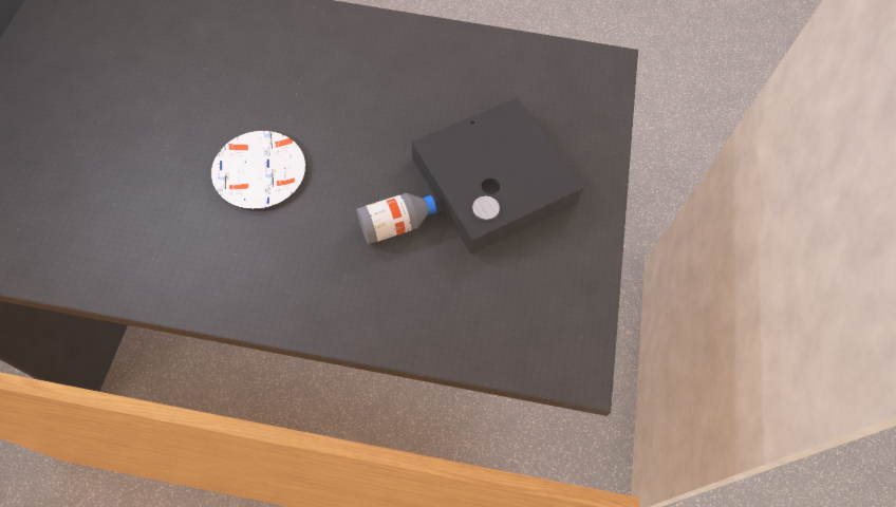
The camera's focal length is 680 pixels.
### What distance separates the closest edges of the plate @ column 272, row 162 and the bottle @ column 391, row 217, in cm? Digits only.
12.0

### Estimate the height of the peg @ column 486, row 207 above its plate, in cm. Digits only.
0.6

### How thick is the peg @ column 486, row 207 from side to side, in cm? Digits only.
4.3

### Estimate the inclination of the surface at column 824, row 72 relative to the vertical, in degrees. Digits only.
0

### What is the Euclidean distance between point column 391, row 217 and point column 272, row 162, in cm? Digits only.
26.4

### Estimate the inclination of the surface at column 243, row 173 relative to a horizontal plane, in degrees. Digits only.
0

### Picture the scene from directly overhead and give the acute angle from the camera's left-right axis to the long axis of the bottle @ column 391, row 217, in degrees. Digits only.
21

